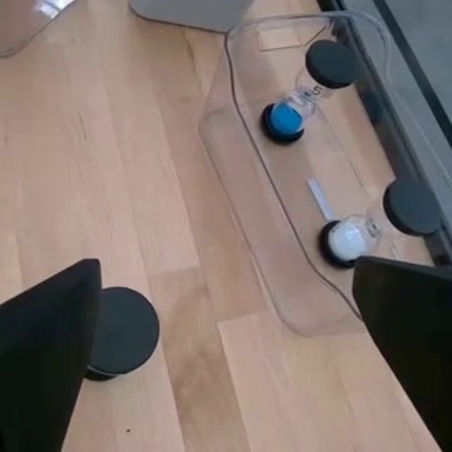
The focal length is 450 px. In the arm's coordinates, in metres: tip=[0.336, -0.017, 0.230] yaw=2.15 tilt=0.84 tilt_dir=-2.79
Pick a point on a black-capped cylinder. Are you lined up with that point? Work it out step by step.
Black-capped cylinder: pixel (117, 329)
Going straight down, the gripper lands at: (142, 354)
Error right in the picture ≈ -0.015 m
Error up in the picture ≈ 0.012 m
Picture right, in the arm's axes = (cos(yaw), sin(yaw)) = (cos(2.15), sin(2.15)) = (-0.547, 0.837)
Picture up, in the arm's axes = (-sin(yaw), cos(yaw)) = (-0.837, -0.547)
Move = error right × picture right + error up × picture up = -0.015 × (-0.547, 0.837) + 0.012 × (-0.837, -0.547) = (-0.002, -0.019) m
New position = tip + move = (0.336, -0.017) + (-0.002, -0.019) = (0.334, -0.036) m
Distance to move = √((-0.002)² + (-0.019)²) = 0.019 m
Lined up (within 0.02 m)? 0.019 < 0.02, so yes
